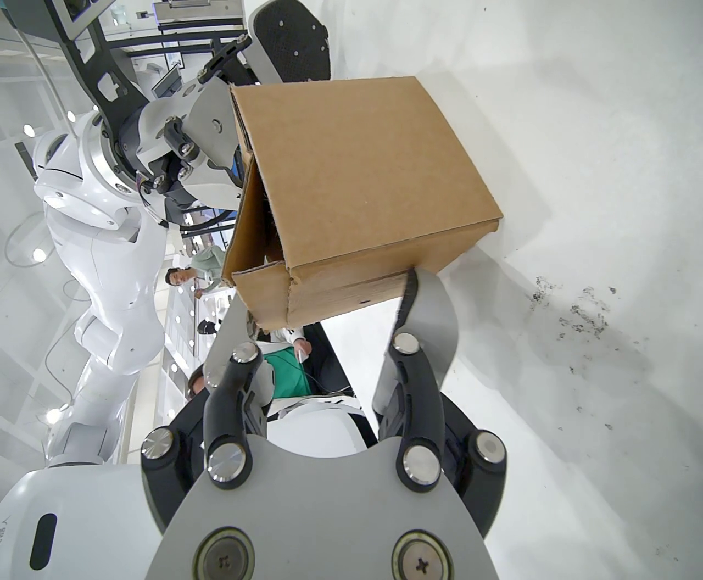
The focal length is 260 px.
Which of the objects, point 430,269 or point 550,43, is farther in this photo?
point 430,269

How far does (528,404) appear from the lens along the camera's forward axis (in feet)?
0.332

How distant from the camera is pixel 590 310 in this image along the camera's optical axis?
0.071 meters

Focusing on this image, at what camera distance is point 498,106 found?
0.081 metres

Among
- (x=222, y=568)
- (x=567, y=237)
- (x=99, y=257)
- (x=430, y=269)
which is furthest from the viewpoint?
(x=99, y=257)

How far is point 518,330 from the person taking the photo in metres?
0.098

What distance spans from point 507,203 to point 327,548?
0.110 meters

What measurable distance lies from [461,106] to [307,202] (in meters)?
0.076

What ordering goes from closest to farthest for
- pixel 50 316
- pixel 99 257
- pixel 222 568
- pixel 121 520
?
pixel 222 568 < pixel 99 257 < pixel 121 520 < pixel 50 316

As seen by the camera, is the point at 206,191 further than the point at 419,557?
Yes

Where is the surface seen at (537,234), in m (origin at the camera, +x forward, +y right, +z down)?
(0.081, 0.069, -0.019)

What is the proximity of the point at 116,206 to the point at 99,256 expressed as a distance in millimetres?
89

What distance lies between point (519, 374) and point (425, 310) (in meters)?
0.055

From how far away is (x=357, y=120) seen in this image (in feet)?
0.311

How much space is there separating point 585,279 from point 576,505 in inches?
3.40

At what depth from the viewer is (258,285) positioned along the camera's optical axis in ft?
0.290

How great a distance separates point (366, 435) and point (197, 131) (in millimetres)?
450

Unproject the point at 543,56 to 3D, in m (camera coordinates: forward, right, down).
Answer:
(0.063, 0.061, -0.066)

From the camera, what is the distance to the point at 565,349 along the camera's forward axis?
8.1 centimetres

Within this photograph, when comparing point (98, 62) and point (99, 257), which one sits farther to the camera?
point (99, 257)

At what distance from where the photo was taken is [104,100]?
0.174 metres

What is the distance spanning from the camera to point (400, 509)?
5.3 cm

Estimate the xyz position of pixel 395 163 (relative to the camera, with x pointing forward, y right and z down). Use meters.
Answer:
(0.090, 0.023, -0.045)
